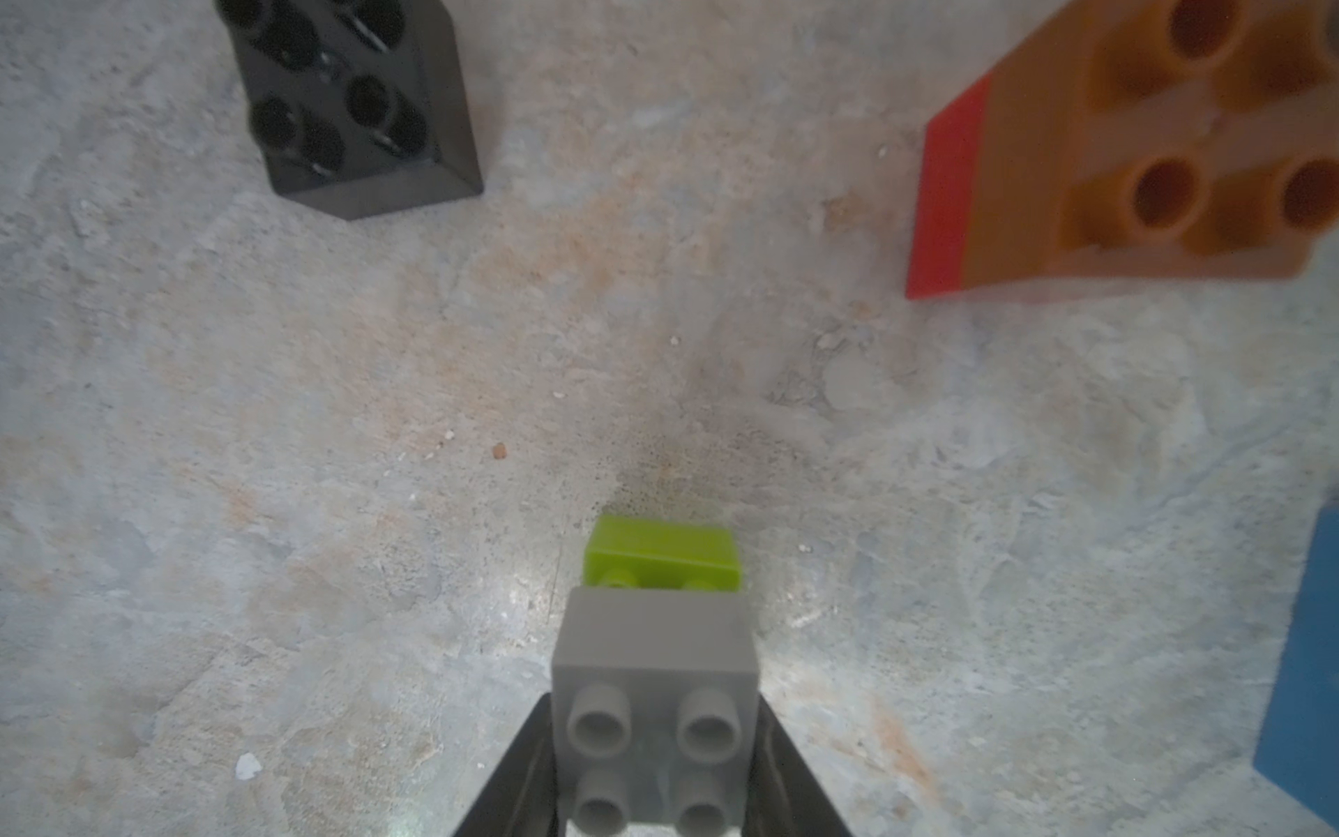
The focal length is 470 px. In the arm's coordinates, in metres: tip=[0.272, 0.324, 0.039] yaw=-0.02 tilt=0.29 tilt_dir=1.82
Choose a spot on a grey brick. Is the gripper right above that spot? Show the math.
Grey brick: pixel (655, 653)
Spot straight below the gripper: (651, 709)
Error right in the picture ~ 0.002 m
Error up in the picture ~ 0.022 m
Picture right, in the arm's axes = (cos(yaw), sin(yaw)) = (cos(-0.02), sin(-0.02)) = (1.000, -0.020)
Picture up, in the arm's axes = (-sin(yaw), cos(yaw)) = (0.020, 1.000)
Move = error right * picture right + error up * picture up = 0.002 * (1.000, -0.020) + 0.022 * (0.020, 1.000) = (0.002, 0.022) m
Goal = tip + move = (0.272, 0.324) + (0.002, 0.022) = (0.274, 0.346) m
Length of the move = sqrt(0.002**2 + 0.022**2) = 0.022 m
Lined up (within 0.02 m)? 0.022 >= 0.02, so no
